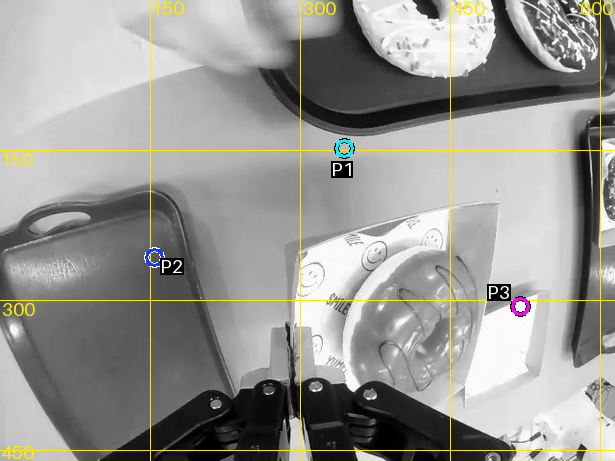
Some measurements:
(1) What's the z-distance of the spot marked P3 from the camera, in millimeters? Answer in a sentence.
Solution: Its depth is about 386 millimetres.
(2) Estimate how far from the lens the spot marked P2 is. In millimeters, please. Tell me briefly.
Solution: About 329 millimetres.
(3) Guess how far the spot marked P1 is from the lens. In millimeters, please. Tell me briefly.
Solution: 331 millimetres or so.
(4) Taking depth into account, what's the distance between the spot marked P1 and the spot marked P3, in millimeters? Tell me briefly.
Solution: Around 305 millimetres.
